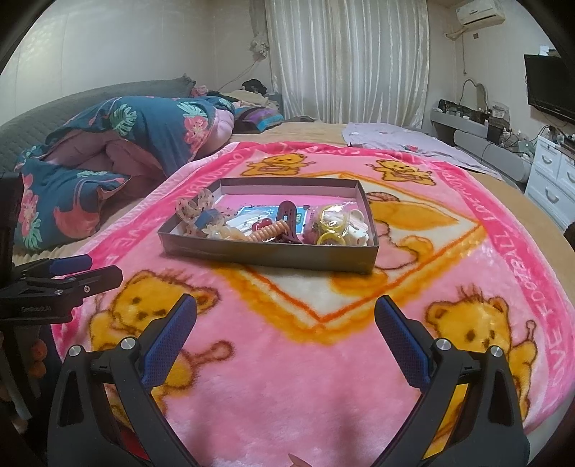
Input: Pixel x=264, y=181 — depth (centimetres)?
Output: 45.5 cm.
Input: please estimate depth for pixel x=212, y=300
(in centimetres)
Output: 22.7 cm.
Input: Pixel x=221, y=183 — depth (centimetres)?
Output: 47.1 cm.
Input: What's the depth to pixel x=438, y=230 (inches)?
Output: 12.4 in.
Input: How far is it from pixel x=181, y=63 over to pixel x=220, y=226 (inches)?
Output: 99.3 in.
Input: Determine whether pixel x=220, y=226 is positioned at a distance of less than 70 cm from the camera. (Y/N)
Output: Y.
